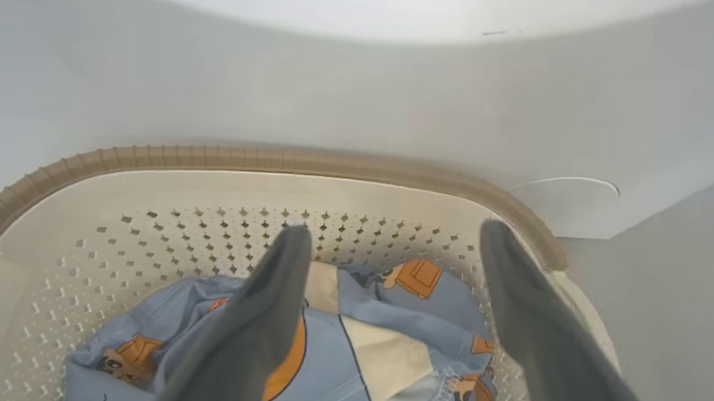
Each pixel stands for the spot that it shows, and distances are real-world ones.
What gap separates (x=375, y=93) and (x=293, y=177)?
7.6 centimetres

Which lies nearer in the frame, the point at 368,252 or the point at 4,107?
the point at 4,107

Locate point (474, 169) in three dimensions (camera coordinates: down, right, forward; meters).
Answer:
(-0.019, 0.072, 0.260)

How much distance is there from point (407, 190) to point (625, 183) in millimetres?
154

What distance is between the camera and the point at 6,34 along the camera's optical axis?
0.163 meters

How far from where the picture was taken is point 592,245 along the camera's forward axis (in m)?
0.402

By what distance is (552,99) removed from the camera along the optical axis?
0.195 meters

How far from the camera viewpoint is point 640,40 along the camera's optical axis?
0.159m

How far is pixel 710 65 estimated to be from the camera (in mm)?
169

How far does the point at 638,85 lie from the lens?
0.183 metres

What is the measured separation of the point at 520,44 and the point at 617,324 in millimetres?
317

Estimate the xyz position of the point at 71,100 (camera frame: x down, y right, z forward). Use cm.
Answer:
(-4.5, -12.7, 20.1)

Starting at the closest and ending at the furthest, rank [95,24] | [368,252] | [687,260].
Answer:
[95,24]
[368,252]
[687,260]

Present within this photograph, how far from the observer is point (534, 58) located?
0.170 m

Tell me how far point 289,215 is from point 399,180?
0.237ft

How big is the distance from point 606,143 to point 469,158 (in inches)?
3.07

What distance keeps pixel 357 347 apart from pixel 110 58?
17.8 centimetres

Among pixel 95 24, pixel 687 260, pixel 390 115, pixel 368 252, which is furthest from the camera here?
pixel 687 260

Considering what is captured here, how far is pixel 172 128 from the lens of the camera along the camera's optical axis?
8.71 inches

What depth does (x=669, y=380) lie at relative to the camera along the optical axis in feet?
1.178

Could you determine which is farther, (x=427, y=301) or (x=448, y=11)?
(x=427, y=301)

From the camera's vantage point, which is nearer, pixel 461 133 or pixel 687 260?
pixel 461 133

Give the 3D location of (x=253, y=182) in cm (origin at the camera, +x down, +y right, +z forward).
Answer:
(-1.1, -5.7, 24.7)
